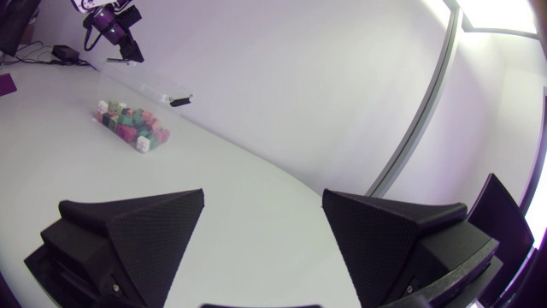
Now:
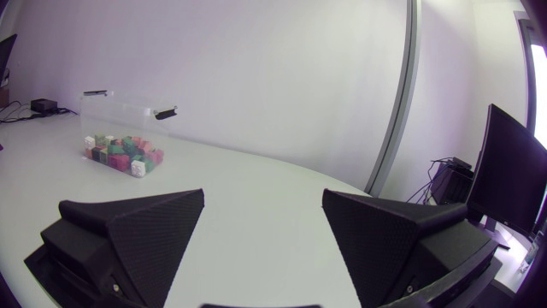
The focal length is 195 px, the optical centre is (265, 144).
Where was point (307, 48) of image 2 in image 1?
[331, 66]
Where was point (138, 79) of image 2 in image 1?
[163, 54]
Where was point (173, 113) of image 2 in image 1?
[188, 101]
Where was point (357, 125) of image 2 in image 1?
[359, 151]
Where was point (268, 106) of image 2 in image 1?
[280, 112]
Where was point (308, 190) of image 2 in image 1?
[294, 202]
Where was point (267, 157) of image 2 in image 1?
[266, 160]
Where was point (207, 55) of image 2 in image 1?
[234, 48]
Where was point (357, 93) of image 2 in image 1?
[368, 122]
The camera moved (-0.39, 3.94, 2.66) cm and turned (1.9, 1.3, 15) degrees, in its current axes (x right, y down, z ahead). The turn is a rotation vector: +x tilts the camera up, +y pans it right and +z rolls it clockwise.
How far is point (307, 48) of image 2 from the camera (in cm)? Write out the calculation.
Match in image 1: (331, 66)
Lens distortion: too large to triangulate
Depth by eye ≈ 73.1 cm
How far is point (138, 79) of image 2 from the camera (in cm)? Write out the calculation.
Match in image 1: (163, 54)
Lens distortion: too large to triangulate
Depth by eye ≈ 69.0 cm
